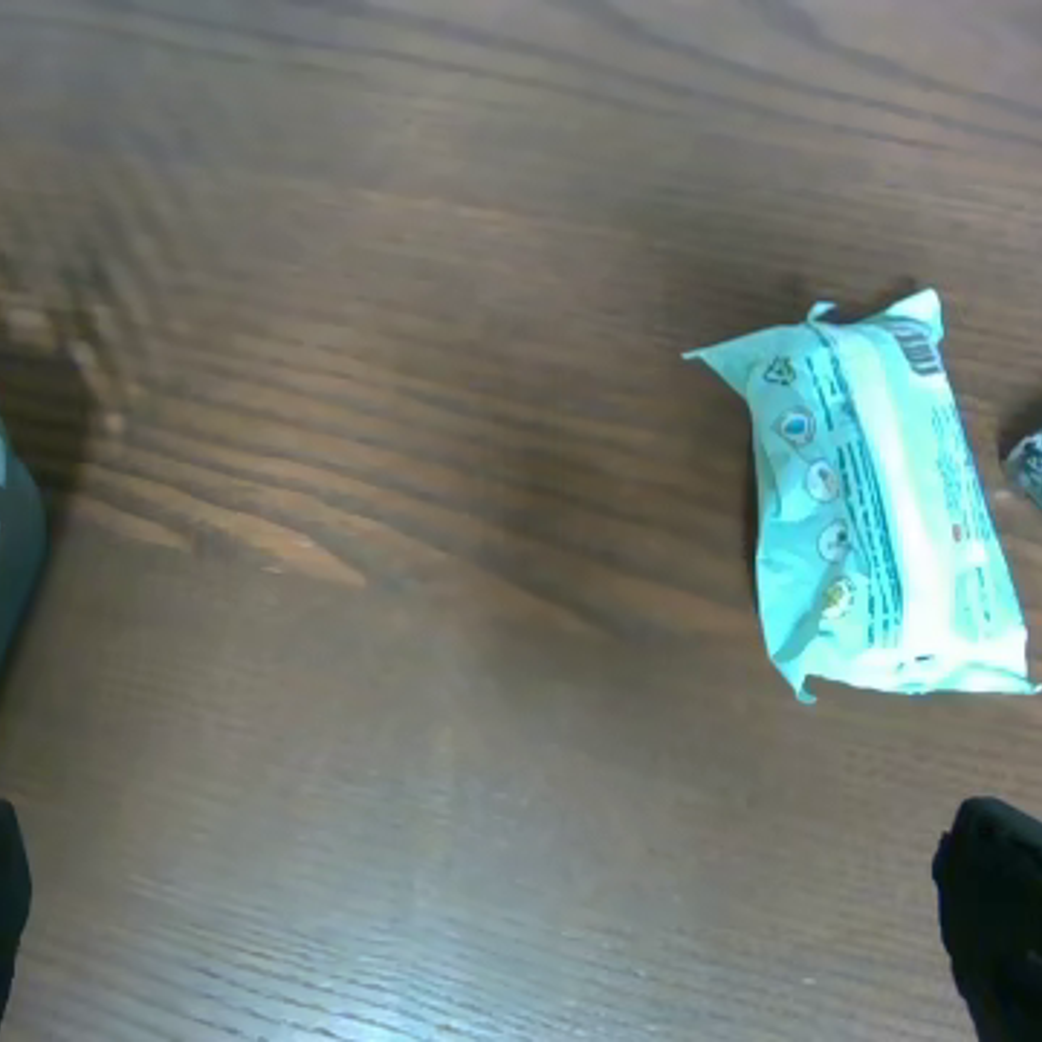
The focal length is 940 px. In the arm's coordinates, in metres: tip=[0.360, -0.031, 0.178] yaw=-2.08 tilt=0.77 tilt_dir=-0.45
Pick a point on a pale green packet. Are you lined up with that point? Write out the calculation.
Pale green packet: at (890, 612)
Going straight down, the gripper lands at: (511, 837)
Offset right in the picture: about 0.101 m
Offset up in the picture: about 0.057 m
Picture right, in the arm's axes = (cos(yaw), sin(yaw)) = (cos(-2.08), sin(-2.08)) = (-0.487, -0.873)
Picture up, in the arm's axes = (-sin(yaw), cos(yaw)) = (0.873, -0.487)
Move = offset right * picture right + offset up * picture up = 0.101 * (-0.487, -0.873) + 0.057 * (0.873, -0.487) = (0.001, -0.116) m
Goal = tip + move = (0.360, -0.031) + (0.001, -0.116) = (0.361, -0.147) m
Distance to move = sqrt(0.001^2 + (-0.116)^2) = 0.116 m
Lined up (within 0.02 m)? 0.116 >= 0.02, so no
